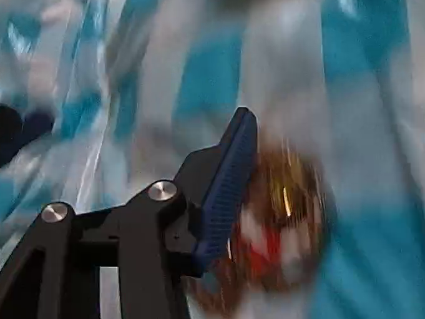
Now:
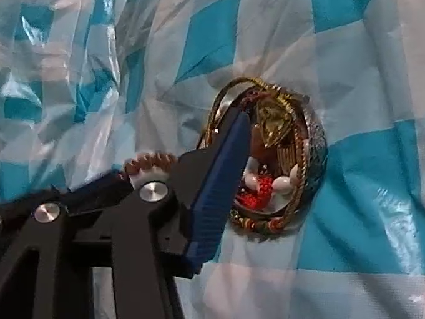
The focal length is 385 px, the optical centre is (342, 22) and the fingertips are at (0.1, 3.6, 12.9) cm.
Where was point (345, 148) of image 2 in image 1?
[357, 217]
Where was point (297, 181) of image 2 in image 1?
[307, 245]
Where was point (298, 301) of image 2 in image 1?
out of view
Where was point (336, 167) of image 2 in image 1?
[348, 235]
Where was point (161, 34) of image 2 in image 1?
[156, 63]
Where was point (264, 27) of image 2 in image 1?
[270, 76]
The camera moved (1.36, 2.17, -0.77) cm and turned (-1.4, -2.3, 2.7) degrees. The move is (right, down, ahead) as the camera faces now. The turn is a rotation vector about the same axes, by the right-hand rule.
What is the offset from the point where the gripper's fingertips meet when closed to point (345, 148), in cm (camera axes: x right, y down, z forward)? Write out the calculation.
In image 1: (357, 217)
Lens distortion: too large to triangulate
Estimated depth ≈ 14.6 cm
Right of the camera ≈ 0.1 cm
Down from the camera ≈ 5.0 cm
From the fingertips = (right, down, depth) - fingertips = (0.1, 5.0, 14.6) - (0.1, 3.6, 12.9) = (0.0, 1.4, 1.7) cm
Would the fingertips close on that exact spot? maybe
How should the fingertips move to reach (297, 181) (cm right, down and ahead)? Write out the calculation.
In image 1: (307, 245)
Lens distortion: too large to triangulate
Estimated depth ≈ 14.7 cm
Right of the camera ≈ -1.9 cm
Down from the camera ≈ 6.5 cm
From the fingertips = (right, down, depth) - fingertips = (-1.9, 6.5, 14.7) - (0.1, 3.6, 12.9) = (-2.0, 2.9, 1.8) cm
Would the fingertips close on that exact spot? no
